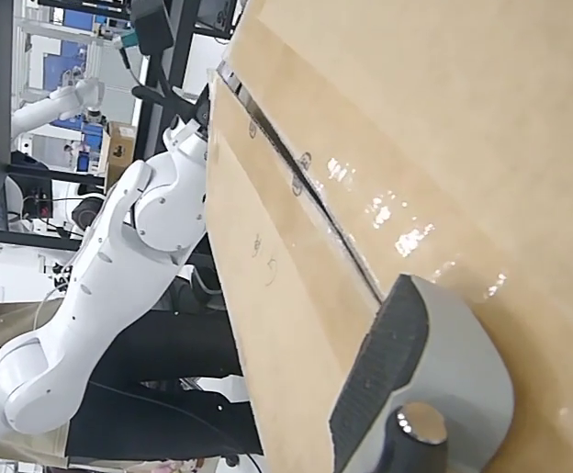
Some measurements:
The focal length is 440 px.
Prompt: Who's closer to the camera, point column 280, row 207 or point column 207, row 362?
Response: point column 280, row 207

Prompt: Would you say point column 305, row 333 is behind point column 184, row 217, depth-wise, from the camera's view?
Response: nope

Prompt: How far into the scene is point column 295, row 204, counting from the camera, in cm? Leave out the unit.
Response: 21.4

Prompt: does point column 86, row 312 sit closer to the lens than point column 232, row 159 does
Response: nope

Prompt: Work out how far point column 184, row 217 is from point column 295, row 204. (in cm) Leave out the unit.
Response: 27.0

